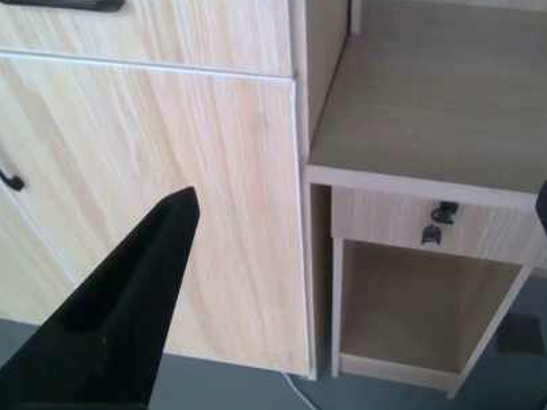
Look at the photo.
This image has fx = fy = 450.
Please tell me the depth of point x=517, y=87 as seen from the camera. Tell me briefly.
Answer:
I'd estimate 24 inches.
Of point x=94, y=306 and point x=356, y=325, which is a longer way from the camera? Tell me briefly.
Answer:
Looks like point x=356, y=325.
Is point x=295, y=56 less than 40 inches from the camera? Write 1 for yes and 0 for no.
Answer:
1
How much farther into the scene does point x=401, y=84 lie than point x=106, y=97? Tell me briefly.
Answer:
About 3 inches.
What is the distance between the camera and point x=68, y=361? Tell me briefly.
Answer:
The camera is 3 inches from point x=68, y=361.
